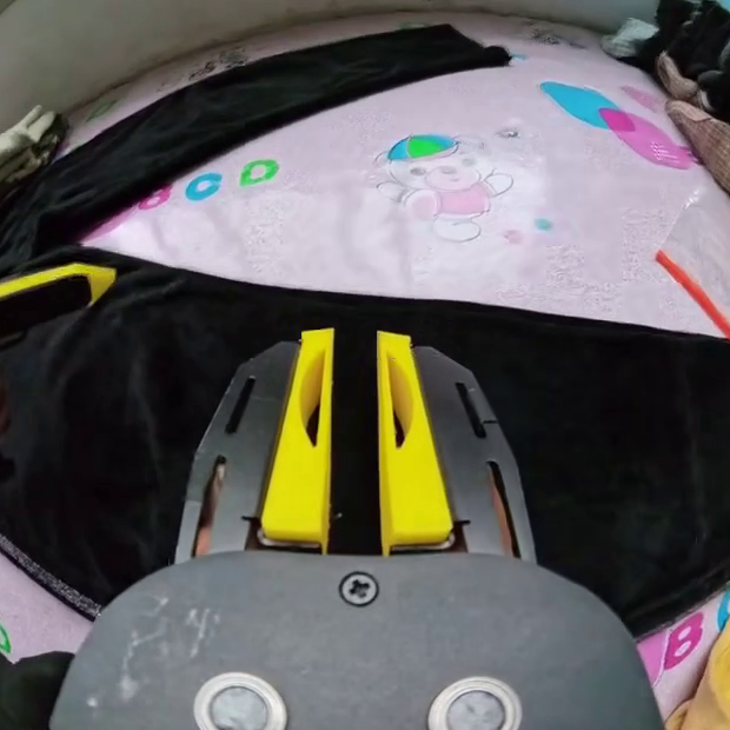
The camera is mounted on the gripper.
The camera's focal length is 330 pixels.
Input: How much distance separates the camera from the spot at pixel (x=657, y=292), in inches? Tell me briefly.
Output: I'd say 9.8 inches.
Input: how far away is the spot at pixel (x=657, y=292) from the spot at pixel (x=556, y=110)
Answer in inches. Tell me briefly.
Output: approx 13.0 inches
Input: Work out whether the spot at pixel (x=573, y=154) or the spot at pixel (x=601, y=241) is the more distant one. Tell me briefly.
Output: The spot at pixel (x=573, y=154) is farther.
Input: distance camera the spot at pixel (x=549, y=95)
Answer in inches. Tell me briefly.
Output: 14.6 inches.
Input: The spot at pixel (x=601, y=241) and the spot at pixel (x=502, y=174): distance, in inches? Tell me briefly.
Output: About 5.1 inches.
Input: Is the spot at pixel (x=416, y=34) nearer to the point the photo was taken from than the spot at pixel (x=556, y=110)?
Output: no
